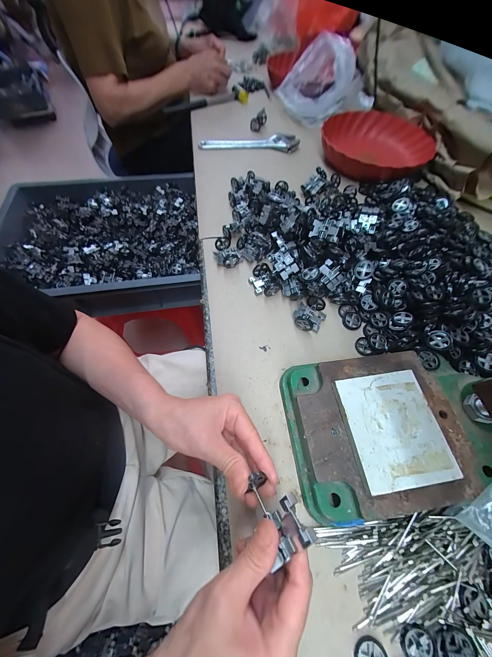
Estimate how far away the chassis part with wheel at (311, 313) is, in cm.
34.2
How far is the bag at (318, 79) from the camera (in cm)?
63.2
